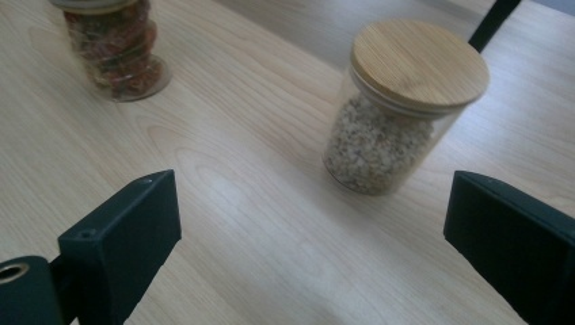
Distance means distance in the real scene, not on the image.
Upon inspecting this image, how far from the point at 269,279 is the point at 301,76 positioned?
0.655ft

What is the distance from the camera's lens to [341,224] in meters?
0.21

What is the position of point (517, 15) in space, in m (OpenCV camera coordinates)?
(0.327, -0.209, 0.416)

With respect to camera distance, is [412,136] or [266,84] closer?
[412,136]

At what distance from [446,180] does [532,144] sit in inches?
4.20

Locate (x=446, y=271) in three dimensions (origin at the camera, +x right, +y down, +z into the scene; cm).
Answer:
(10.6, 7.2, 19.4)

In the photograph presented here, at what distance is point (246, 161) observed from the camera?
0.23 meters

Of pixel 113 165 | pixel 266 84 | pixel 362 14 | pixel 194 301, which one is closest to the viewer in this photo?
pixel 194 301

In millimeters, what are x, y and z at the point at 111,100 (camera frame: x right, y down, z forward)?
(-156, -55, 262)

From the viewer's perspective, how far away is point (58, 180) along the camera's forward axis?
0.696 feet

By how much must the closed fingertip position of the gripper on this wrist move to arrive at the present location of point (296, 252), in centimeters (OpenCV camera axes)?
(-0.3, 5.3, 8.1)

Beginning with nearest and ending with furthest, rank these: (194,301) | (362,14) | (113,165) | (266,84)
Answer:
(194,301)
(113,165)
(266,84)
(362,14)

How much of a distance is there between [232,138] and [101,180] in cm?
10.2

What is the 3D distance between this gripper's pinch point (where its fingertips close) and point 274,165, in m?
0.12

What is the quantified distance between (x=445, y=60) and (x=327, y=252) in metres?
0.14

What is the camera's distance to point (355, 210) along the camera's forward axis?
21.6 cm

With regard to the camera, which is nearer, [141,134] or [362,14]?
[141,134]

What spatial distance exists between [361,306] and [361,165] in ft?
0.29

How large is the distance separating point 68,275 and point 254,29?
335 millimetres

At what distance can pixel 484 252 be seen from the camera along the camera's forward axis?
81mm

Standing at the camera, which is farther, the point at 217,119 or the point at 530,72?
the point at 530,72

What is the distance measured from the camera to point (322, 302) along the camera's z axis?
0.580ft

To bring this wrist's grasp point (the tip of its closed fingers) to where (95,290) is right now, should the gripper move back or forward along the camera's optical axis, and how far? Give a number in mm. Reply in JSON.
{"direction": "back", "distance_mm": 51}

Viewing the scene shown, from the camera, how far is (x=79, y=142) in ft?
0.76

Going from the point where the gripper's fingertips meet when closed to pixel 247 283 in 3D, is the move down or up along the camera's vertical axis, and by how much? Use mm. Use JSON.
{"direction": "down", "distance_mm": 68}

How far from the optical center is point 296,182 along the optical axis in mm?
226

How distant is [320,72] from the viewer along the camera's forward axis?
0.30 m
